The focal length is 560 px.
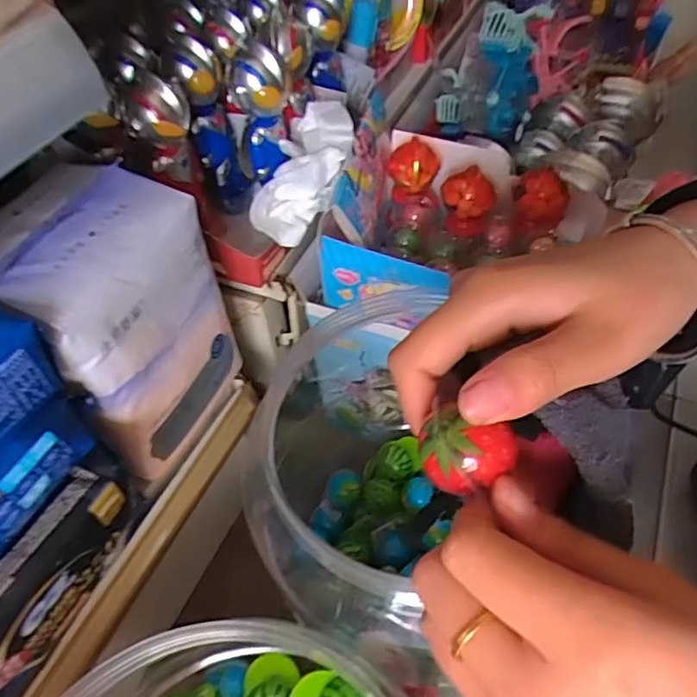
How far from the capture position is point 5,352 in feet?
0.84

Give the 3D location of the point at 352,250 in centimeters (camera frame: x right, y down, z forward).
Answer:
(0.3, -7.0, 40.1)

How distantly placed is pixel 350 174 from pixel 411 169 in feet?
0.24

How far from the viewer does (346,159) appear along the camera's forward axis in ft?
1.40

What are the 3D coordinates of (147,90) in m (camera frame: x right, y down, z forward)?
(-0.136, -0.175, 0.380)

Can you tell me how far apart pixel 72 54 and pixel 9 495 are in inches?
8.75

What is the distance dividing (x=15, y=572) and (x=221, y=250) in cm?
25.0

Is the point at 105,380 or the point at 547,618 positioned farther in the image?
the point at 105,380

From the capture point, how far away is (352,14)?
0.58 metres

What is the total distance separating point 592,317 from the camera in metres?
0.18

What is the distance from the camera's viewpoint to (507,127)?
594 mm

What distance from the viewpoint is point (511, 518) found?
0.538ft

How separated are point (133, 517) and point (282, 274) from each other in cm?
21.9

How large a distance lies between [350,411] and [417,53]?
431 millimetres

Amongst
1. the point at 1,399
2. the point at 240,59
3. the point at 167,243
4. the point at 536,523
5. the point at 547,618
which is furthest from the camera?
the point at 240,59

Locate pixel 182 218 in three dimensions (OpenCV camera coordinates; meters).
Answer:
(-0.103, -0.080, 0.348)

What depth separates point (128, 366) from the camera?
330mm

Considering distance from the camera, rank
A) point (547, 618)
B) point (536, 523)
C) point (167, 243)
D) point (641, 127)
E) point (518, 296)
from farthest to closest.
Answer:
1. point (641, 127)
2. point (167, 243)
3. point (518, 296)
4. point (536, 523)
5. point (547, 618)

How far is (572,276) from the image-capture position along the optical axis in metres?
0.19

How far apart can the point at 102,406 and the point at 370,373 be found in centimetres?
24.1

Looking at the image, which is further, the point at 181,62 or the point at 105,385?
the point at 181,62

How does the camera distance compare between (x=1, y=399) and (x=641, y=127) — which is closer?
(x=1, y=399)

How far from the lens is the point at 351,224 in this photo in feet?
1.30
